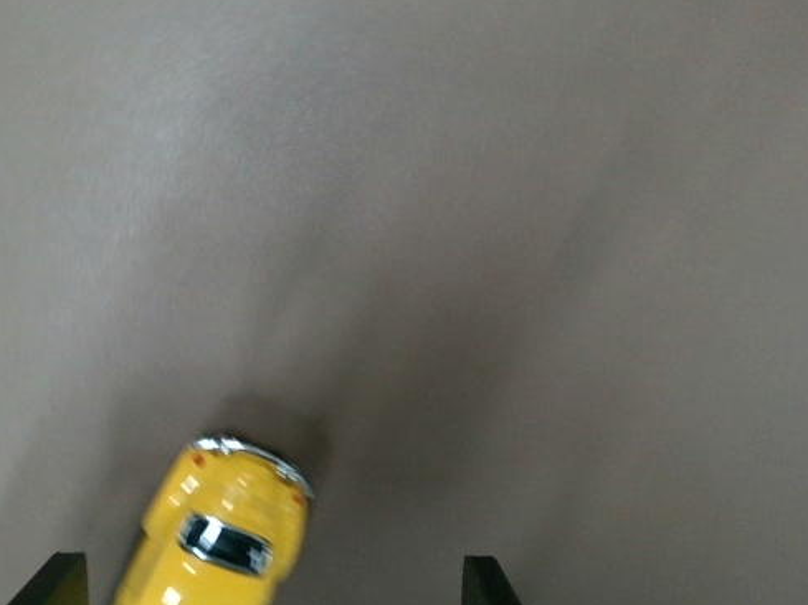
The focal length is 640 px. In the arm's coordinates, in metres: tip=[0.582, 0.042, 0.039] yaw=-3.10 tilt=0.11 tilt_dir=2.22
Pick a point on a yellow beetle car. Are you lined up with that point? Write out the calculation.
Yellow beetle car: at (225, 516)
Spot straight below the gripper: (277, 551)
Offset right in the picture ≈ -0.013 m
Offset up in the picture ≈ 0.011 m
Picture right, in the arm's axes = (cos(yaw), sin(yaw)) = (cos(-3.10), sin(-3.10)) = (-0.999, -0.042)
Picture up, in the arm's axes = (-sin(yaw), cos(yaw)) = (0.042, -0.999)
Move = offset right * picture right + offset up * picture up = -0.013 * (-0.999, -0.042) + 0.011 * (0.042, -0.999) = (0.013, -0.010) m
Target = tip + move = (0.582, 0.042) + (0.013, -0.010) = (0.595, 0.032) m
Distance to move = sqrt(0.013^2 + (-0.010)^2) = 0.016 m
Lined up (within 0.02 m)? 0.016 < 0.02, so yes
